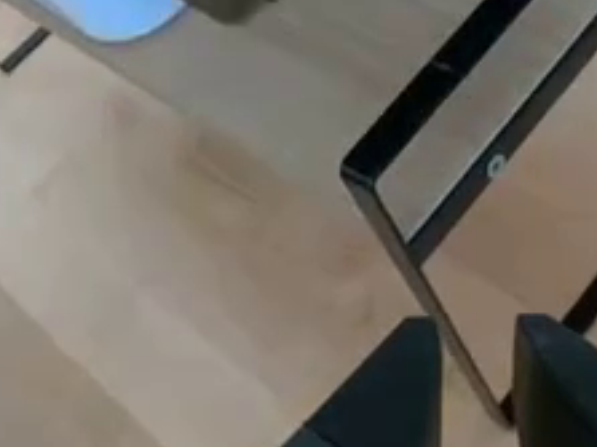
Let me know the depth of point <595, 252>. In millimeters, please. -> 354
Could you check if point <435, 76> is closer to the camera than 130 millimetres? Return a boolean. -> false
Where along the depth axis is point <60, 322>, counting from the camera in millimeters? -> 438
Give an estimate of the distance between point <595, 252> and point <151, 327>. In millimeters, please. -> 206
